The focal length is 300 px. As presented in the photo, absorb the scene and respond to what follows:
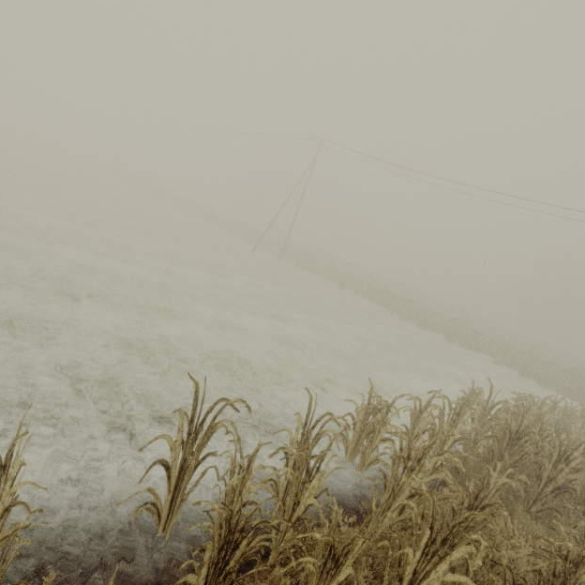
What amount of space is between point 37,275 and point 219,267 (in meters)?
11.0

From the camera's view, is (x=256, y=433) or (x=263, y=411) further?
(x=263, y=411)

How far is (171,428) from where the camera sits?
17.3 feet

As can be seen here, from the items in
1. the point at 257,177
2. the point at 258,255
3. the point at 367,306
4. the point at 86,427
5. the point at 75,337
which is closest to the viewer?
the point at 86,427

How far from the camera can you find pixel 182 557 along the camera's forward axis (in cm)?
337

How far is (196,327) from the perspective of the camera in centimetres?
977

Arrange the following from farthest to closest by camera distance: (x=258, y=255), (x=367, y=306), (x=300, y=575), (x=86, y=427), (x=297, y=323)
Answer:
(x=258, y=255) → (x=367, y=306) → (x=297, y=323) → (x=86, y=427) → (x=300, y=575)

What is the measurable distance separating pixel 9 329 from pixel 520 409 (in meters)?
15.1

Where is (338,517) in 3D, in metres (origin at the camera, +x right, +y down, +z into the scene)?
(0.69, 3.35, 4.49)

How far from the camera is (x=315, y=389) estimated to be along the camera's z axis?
28.8 feet

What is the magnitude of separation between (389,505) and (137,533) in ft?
10.7

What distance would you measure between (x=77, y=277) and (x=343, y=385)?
935 cm

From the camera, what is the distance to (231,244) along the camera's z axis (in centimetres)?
3222

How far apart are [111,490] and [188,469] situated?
5.00 ft

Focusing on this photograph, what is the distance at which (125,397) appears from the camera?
562 centimetres

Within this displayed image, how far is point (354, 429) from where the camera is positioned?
5.78 meters

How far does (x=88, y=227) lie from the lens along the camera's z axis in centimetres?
1643

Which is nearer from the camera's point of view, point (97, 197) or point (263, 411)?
point (263, 411)

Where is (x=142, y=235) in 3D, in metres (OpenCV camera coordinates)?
(-9.86, -3.75, 19.79)

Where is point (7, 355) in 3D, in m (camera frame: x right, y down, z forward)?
(-5.20, 1.15, 5.51)

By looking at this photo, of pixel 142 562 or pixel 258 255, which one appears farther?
pixel 258 255

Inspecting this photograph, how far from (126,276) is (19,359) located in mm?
6538
